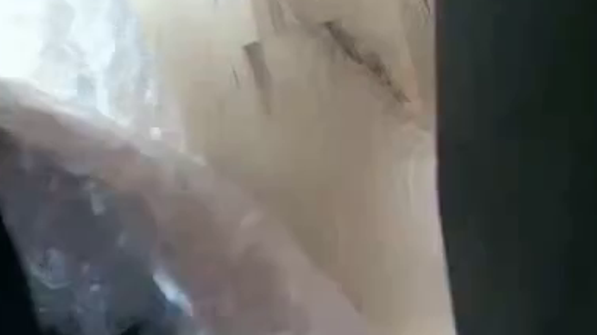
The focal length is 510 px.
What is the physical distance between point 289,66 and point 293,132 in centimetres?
1.5

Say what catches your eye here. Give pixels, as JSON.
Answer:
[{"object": "bubble wrap", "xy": [181, 291]}]

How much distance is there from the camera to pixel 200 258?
4.41 inches

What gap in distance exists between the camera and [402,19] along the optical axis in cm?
12.1

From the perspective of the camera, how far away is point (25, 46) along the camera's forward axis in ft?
0.41

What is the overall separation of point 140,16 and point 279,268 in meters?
0.07

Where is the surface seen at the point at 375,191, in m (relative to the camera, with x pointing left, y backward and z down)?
(-0.018, -0.122, 0.006)

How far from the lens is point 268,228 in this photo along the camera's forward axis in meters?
0.12

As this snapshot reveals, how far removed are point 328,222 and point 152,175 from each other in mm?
42

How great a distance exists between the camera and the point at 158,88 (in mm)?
122

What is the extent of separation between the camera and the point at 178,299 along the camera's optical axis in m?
0.11

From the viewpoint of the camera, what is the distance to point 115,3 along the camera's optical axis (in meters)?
0.12

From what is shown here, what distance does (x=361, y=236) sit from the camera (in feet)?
0.40

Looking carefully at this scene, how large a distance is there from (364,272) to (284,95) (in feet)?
0.15

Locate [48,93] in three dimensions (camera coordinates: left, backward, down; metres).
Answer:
(0.061, -0.125, -0.018)
